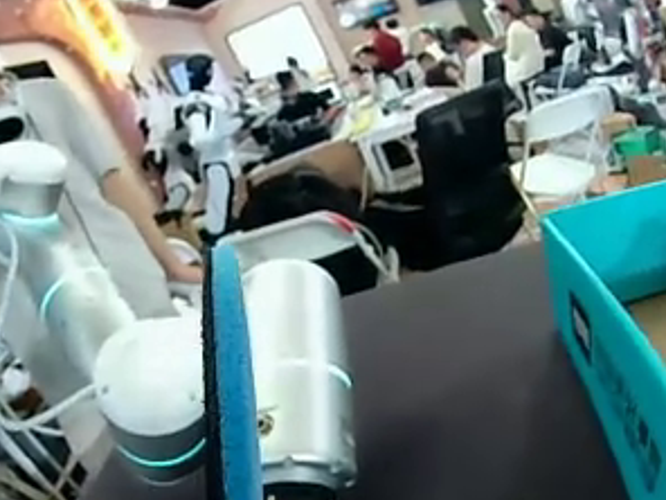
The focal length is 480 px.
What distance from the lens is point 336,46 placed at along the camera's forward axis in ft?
21.512

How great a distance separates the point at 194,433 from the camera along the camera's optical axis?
1.155 feet

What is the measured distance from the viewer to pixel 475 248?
1615 millimetres

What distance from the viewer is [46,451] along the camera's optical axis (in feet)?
5.543

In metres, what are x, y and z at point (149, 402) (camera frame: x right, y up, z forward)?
(-0.142, -0.115, 0.333)

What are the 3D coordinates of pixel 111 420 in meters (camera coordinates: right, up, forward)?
(-0.176, -0.131, 0.330)

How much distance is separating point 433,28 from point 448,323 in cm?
665.1

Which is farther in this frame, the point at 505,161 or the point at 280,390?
the point at 505,161

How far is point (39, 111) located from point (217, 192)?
2355 mm

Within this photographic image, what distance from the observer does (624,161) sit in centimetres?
223.5

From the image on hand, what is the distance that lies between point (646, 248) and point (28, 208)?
0.747m

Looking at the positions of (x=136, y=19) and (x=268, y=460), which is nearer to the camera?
(x=268, y=460)

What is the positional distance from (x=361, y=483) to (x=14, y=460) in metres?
1.932

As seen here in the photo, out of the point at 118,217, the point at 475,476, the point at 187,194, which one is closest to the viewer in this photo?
the point at 475,476

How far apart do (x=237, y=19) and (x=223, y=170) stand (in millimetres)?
4704

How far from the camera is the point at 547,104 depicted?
1.534 metres

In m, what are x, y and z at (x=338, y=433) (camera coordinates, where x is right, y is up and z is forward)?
(0.006, -0.125, 0.309)

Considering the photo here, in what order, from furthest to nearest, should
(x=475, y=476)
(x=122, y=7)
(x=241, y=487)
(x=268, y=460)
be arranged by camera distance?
(x=122, y=7) > (x=475, y=476) > (x=268, y=460) > (x=241, y=487)

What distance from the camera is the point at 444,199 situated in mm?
1552

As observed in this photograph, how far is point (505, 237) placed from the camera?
65.46 inches

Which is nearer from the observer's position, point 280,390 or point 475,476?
point 280,390

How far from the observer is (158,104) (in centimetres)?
416.6

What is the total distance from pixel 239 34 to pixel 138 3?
5.181ft
